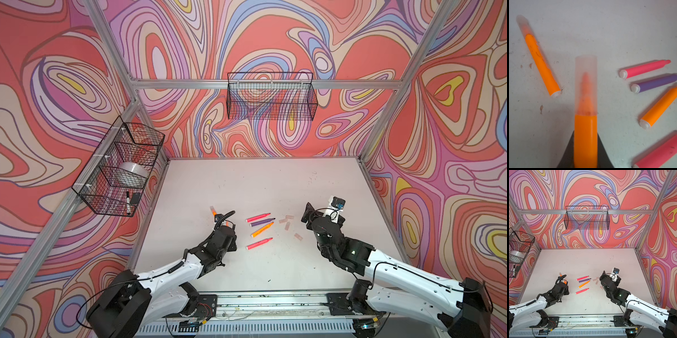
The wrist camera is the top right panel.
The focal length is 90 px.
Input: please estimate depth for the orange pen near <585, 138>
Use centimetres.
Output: about 5.5 cm
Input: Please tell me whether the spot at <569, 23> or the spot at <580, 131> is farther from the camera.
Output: the spot at <569, 23>
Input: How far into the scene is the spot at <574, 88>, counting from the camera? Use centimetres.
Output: about 14.2 cm
